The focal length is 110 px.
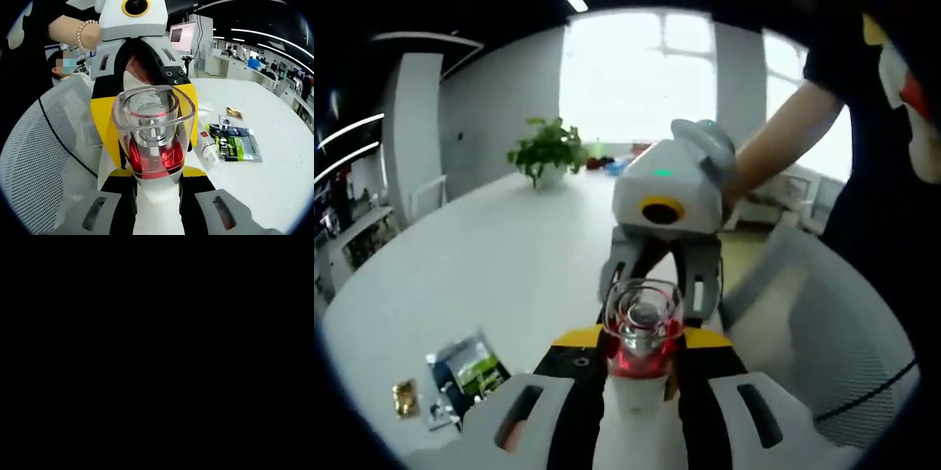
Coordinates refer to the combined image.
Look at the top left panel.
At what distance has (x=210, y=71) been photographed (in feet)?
10.27

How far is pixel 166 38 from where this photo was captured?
0.12 m

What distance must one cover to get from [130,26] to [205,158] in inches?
10.04

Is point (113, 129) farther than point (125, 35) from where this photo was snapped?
No

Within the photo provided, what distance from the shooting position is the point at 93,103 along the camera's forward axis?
74 millimetres

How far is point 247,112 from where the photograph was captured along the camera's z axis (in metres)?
0.32

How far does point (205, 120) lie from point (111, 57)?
290 mm

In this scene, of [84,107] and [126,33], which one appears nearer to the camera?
[126,33]

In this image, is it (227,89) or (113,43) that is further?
(227,89)

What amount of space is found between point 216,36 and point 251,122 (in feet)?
19.37

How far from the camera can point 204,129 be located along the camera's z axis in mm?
232

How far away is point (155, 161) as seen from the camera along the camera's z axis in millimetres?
62

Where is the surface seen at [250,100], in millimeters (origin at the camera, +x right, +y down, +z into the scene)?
(476, -90, 407)

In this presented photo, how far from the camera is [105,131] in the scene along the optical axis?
2.95 inches

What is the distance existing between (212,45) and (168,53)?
4.15 m

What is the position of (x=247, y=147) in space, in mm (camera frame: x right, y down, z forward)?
(224, 74, 200)

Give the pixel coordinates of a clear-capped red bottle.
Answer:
(153, 133)

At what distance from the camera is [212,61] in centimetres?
291.0
